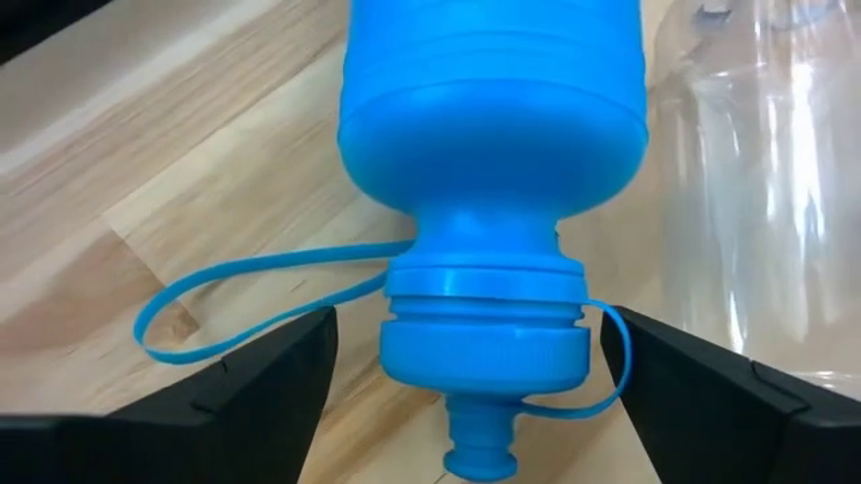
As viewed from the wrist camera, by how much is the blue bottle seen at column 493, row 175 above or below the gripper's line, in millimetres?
up 41
